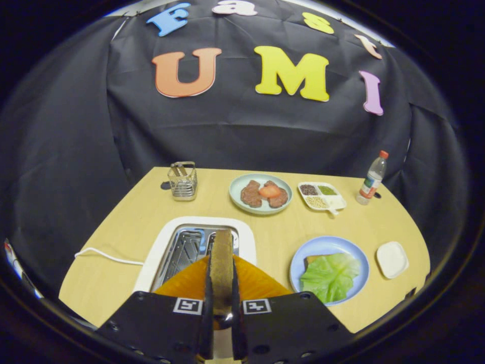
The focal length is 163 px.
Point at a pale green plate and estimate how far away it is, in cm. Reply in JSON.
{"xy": [238, 195], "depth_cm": 52.4}
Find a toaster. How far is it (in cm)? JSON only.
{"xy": [163, 253], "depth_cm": 15.3}
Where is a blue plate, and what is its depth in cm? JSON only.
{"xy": [330, 248], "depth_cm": 31.2}
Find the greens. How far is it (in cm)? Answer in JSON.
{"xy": [330, 276], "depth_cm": 22.7}
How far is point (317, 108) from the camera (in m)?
0.598
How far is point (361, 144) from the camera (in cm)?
64.9
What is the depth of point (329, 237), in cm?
32.3
